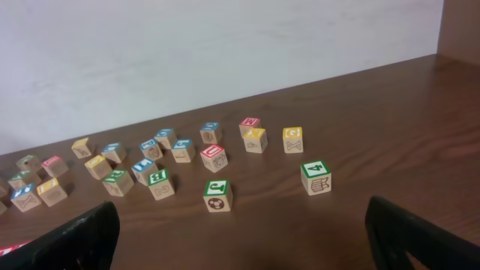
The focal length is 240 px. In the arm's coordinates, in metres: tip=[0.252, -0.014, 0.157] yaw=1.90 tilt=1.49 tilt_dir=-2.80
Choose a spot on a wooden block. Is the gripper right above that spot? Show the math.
Wooden block: at (214, 154)
Where the gripper would land: below the image
Offset right in the image ≈ -0.068 m
Offset up in the image ≈ 0.252 m
Image right, in the arm's axes = (cos(yaw), sin(yaw)) = (cos(1.90), sin(1.90)) = (-0.323, 0.946)
Image up, in the arm's axes = (-sin(yaw), cos(yaw)) = (-0.946, -0.323)
Move = offset right × image right + offset up × image up = -0.068 × (-0.323, 0.946) + 0.252 × (-0.946, -0.323) = (-0.216, -0.146) m
Goal = tip + move = (0.252, -0.014) + (-0.216, -0.146) = (0.036, -0.160) m
Distance to move = √((-0.216)² + (-0.146)²) = 0.261 m
Lined up (within 0.02 m)? 0.261 ≥ 0.02, so no
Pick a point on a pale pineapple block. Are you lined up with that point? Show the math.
Pale pineapple block: at (97, 165)
Where the gripper would land: below the image
Offset right in the image ≈ -0.285 m
Offset up in the image ≈ 0.282 m
Image right, in the arm's axes = (cos(yaw), sin(yaw)) = (cos(1.90), sin(1.90)) = (-0.323, 0.946)
Image up, in the arm's axes = (-sin(yaw), cos(yaw)) = (-0.946, -0.323)
Move = offset right × image right + offset up × image up = -0.285 × (-0.323, 0.946) + 0.282 × (-0.946, -0.323) = (-0.175, -0.361) m
Goal = tip + move = (0.252, -0.014) + (-0.175, -0.361) = (0.077, -0.375) m
Distance to move = √((-0.175)² + (-0.361)²) = 0.401 m
Lined up (within 0.02 m)? 0.401 ≥ 0.02, so no
